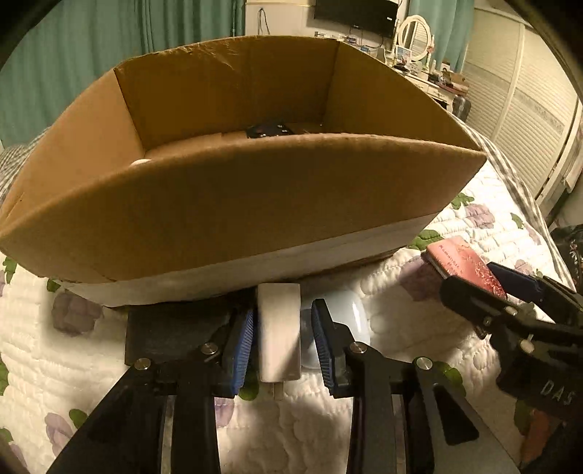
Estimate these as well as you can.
Looking at the white charger block at <278, 300>, would the cardboard box at <221, 211> have to come closer to the camera or go farther from it to end up there? -> farther
Vertically in the frame, which direction is the cardboard box at <221, 211> from the white charger block at <278, 300>: down or up? -> up
Quick check: is the white charger block at <278, 300> narrow enough for fingers that open to 50 millimetres? -> yes
